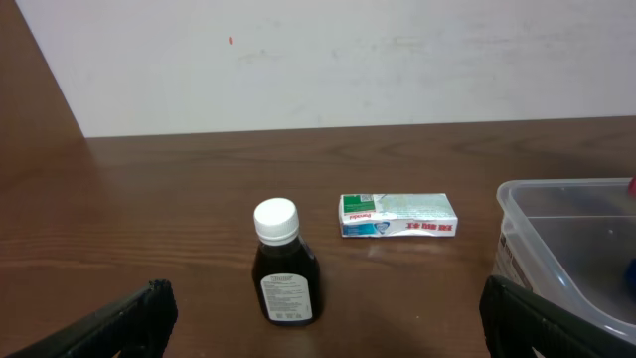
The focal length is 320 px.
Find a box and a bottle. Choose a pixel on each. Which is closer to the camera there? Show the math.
Box: pixel (376, 215), depth ~ 33.5 cm
Bottle: pixel (285, 271), depth ~ 23.3 cm
Compare the depths: 23.3 < 33.5
Answer: bottle
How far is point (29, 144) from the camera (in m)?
0.557
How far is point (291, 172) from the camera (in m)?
0.482
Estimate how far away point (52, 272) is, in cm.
34.1
